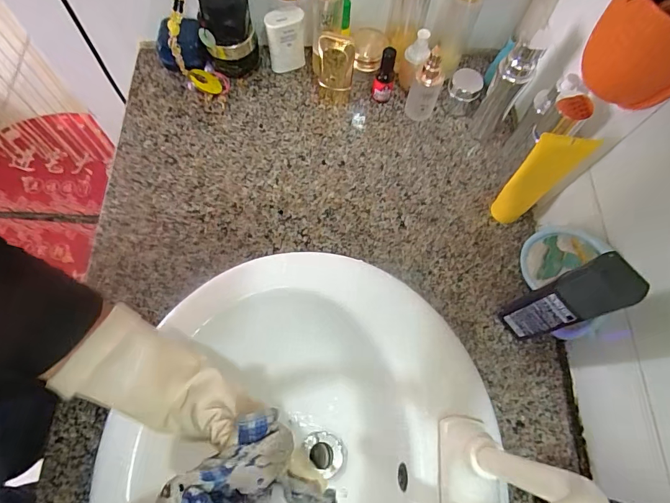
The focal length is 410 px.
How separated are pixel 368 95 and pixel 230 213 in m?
0.292

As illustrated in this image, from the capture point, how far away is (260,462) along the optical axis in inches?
13.36

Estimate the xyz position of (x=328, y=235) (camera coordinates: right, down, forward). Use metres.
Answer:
(-0.010, -0.023, 0.556)

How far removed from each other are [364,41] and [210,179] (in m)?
0.331

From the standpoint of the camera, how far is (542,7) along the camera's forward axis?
554mm

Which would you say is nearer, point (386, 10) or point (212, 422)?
point (212, 422)

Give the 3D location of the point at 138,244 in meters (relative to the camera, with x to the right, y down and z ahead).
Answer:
(-0.262, -0.010, 0.538)

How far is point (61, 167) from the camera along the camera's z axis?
132.1 centimetres

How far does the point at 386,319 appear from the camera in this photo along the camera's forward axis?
508 mm

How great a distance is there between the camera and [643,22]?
0.327 metres

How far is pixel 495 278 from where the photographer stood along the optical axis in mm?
545

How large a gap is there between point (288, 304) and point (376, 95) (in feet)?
1.161

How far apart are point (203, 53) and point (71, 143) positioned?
91.6cm

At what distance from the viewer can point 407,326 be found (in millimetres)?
504

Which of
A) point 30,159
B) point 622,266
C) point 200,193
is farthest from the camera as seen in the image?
point 30,159

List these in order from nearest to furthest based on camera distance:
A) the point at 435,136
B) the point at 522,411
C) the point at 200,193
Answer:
the point at 522,411
the point at 200,193
the point at 435,136

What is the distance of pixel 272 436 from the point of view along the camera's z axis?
346mm

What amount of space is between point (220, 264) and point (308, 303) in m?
0.130

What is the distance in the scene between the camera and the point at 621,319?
1.390ft

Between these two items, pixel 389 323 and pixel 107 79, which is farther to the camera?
pixel 107 79

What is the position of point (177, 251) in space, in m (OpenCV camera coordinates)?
(-0.210, 0.000, 0.537)

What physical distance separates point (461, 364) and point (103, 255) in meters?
0.473

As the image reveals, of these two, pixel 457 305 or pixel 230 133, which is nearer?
pixel 457 305
